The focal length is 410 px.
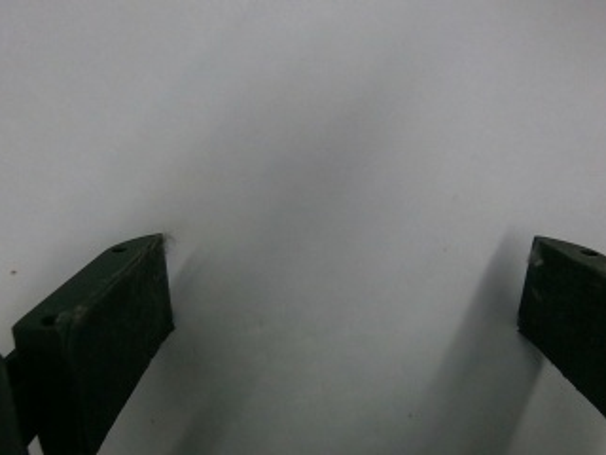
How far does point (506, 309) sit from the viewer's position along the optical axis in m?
0.099

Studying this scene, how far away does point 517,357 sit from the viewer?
0.096 m

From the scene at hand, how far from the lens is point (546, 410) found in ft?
0.304

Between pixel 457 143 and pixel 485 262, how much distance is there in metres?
0.033

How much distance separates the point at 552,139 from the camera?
110mm

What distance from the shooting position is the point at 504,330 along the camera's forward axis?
9.7 cm

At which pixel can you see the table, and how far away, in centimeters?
(334, 114), 11.3 centimeters

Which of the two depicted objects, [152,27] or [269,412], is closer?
[269,412]

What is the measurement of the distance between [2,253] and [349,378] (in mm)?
92

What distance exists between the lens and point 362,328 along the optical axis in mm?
98

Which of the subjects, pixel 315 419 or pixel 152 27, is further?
pixel 152 27

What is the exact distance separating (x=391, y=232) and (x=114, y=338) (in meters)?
0.067

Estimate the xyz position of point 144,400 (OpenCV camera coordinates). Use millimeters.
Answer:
(-36, 40, 95)

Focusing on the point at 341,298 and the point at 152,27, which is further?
the point at 152,27

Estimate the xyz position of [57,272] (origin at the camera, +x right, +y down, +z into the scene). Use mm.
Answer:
(-61, 11, 103)

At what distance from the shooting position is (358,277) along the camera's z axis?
0.101m

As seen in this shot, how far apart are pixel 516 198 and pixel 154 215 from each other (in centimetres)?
9.4

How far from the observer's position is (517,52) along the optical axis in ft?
0.384
